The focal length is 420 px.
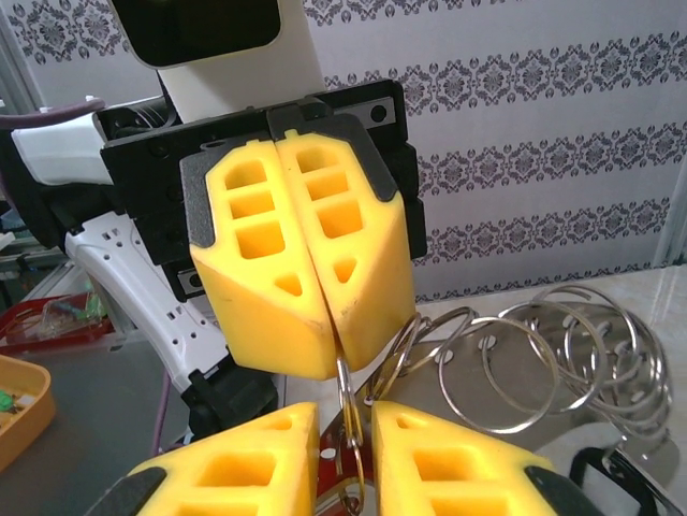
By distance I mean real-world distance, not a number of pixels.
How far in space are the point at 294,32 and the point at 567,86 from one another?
2.125ft

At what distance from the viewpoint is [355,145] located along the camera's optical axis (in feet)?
0.371

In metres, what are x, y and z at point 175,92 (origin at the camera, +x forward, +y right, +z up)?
(0.138, -0.055, 0.056)

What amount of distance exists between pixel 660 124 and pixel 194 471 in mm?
856

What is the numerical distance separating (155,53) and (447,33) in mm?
569

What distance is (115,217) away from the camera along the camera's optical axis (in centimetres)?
43.0

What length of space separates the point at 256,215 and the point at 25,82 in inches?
26.72

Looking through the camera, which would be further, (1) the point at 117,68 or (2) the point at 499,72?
(2) the point at 499,72

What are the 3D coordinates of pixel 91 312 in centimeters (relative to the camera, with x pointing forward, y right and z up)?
(76.1, -45.8, -9.0)

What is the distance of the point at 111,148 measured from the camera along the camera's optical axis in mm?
124

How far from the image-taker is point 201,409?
41.2 centimetres

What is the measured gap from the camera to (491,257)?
776 mm

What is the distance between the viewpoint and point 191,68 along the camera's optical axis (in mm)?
132

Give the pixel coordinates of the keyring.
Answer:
[345,387]

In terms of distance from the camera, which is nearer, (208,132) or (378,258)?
(378,258)

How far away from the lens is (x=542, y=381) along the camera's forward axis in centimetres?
51.4

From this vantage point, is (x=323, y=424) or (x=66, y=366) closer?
(x=323, y=424)

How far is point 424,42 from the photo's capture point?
0.590 m
